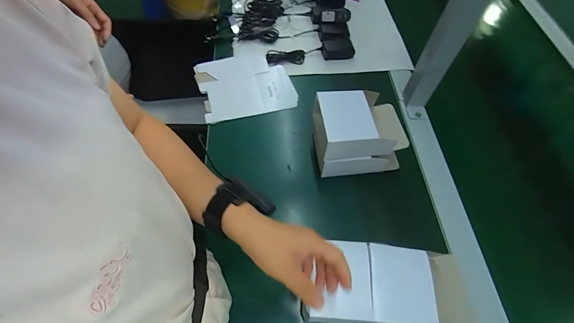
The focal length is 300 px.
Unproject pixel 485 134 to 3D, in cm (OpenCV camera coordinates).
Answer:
(51.4, -7.0, 78.4)

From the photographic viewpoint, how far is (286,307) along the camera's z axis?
0.548 meters

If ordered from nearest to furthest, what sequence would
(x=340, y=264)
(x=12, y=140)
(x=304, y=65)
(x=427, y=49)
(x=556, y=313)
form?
(x=12, y=140)
(x=340, y=264)
(x=427, y=49)
(x=304, y=65)
(x=556, y=313)

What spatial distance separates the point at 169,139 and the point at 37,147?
0.206m

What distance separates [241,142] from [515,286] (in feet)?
3.014

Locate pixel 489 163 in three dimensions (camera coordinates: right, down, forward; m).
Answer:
(0.551, 0.005, 0.825)

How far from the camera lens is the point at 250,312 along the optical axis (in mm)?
552

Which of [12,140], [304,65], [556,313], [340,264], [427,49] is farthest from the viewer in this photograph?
[556,313]

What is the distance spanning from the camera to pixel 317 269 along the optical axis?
34.7 cm

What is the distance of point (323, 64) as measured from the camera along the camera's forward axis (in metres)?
0.700

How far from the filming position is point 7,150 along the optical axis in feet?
0.477

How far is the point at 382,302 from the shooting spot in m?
0.396

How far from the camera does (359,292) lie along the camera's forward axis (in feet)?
1.339

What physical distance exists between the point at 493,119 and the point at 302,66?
0.495m

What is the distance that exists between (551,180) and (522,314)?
1.333ft

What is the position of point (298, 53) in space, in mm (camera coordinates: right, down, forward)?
(26, -245, 684)

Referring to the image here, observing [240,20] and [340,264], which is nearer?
[340,264]

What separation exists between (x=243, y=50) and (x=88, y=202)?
1.954 ft

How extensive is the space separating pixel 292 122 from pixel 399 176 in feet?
0.769

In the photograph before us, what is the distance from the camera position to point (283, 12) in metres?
0.761

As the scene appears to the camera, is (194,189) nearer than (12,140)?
No

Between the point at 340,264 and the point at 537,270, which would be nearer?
the point at 340,264

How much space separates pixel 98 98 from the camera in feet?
0.651
